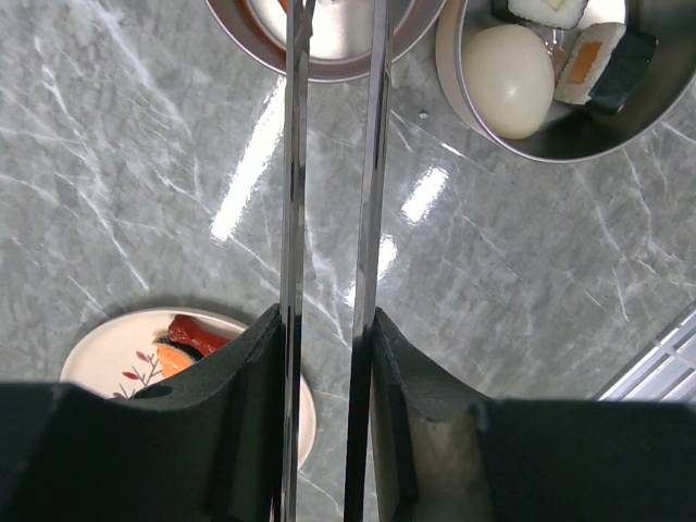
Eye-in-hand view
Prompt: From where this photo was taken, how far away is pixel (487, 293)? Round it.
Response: 32cm

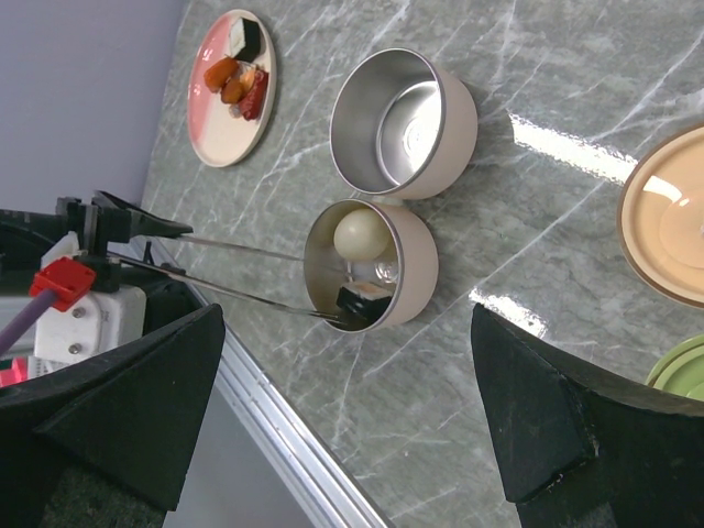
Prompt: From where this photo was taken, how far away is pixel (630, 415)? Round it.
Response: 6cm

